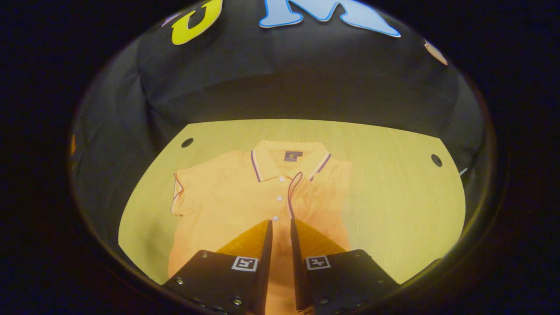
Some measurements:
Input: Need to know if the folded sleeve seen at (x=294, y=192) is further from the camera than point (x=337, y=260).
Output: yes
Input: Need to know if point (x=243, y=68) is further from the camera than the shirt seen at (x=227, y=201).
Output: yes
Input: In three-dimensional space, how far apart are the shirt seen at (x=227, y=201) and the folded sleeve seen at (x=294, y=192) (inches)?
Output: 5in
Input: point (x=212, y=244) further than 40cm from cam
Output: no
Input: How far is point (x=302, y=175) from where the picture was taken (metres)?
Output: 0.25m
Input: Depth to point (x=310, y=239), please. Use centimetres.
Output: 10cm
